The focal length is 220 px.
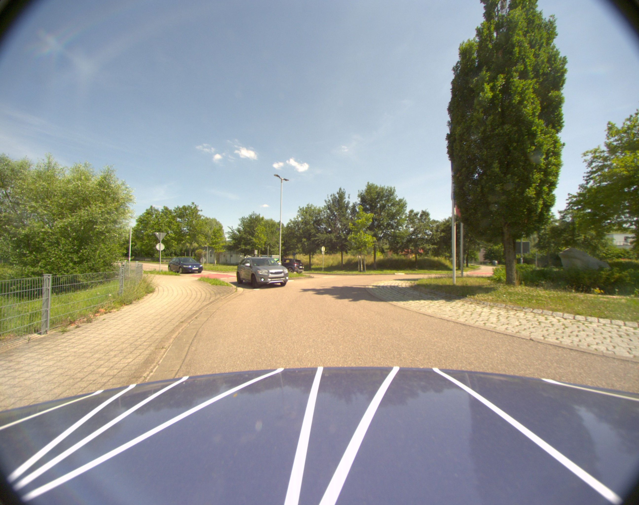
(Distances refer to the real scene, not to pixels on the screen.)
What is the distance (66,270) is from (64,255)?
2.55 ft

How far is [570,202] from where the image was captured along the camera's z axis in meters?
18.3

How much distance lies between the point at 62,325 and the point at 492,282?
1411cm

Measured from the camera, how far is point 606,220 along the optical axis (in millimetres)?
19761

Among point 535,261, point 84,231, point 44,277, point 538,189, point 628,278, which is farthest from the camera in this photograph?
point 535,261

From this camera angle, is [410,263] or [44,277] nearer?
[44,277]

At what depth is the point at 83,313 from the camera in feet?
18.2

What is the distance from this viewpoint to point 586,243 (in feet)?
85.0

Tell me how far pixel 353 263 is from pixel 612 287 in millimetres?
30908

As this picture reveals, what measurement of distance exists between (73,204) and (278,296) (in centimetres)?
1345

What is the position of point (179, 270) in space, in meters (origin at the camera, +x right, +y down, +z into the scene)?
(-12.55, 1.36, 19.91)

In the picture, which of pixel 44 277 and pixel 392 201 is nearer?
pixel 44 277

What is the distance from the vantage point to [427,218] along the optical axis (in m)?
33.5

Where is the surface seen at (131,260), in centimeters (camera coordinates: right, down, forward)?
(-1026, 28, 1217)

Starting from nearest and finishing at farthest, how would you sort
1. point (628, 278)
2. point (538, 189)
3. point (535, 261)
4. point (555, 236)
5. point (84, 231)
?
point (538, 189), point (628, 278), point (84, 231), point (555, 236), point (535, 261)

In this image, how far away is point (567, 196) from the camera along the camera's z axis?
17.7 m

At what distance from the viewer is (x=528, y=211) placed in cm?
664

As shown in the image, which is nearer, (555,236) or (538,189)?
(538,189)

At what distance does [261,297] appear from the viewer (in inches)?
355

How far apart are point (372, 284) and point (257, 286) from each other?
255 inches

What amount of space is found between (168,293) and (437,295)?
1090cm

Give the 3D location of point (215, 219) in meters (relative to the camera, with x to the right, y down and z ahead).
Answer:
(-35.16, -11.88, 75.17)

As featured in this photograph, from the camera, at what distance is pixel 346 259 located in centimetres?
3899
